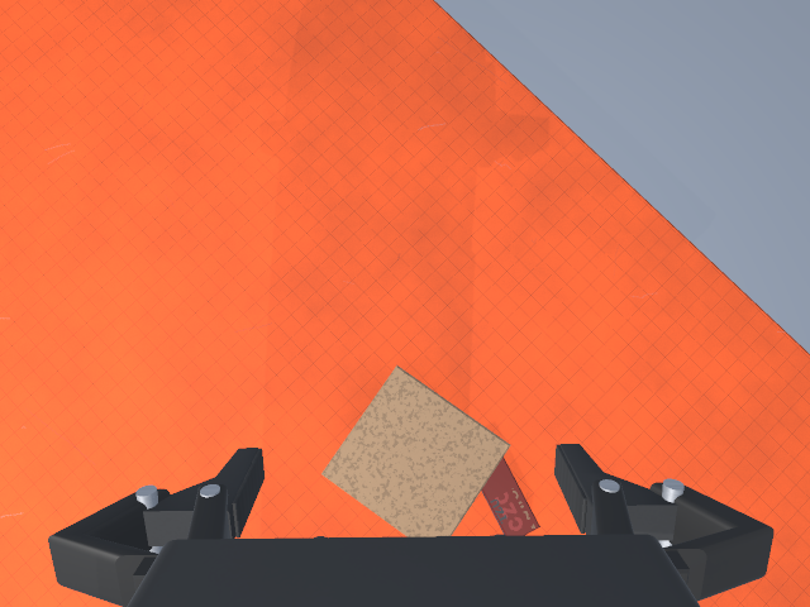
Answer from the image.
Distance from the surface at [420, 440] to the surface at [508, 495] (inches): 6
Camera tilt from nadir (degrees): 8
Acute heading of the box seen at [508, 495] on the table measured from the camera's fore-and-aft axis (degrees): 27
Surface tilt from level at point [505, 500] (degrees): 0
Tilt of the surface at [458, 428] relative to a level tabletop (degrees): 0
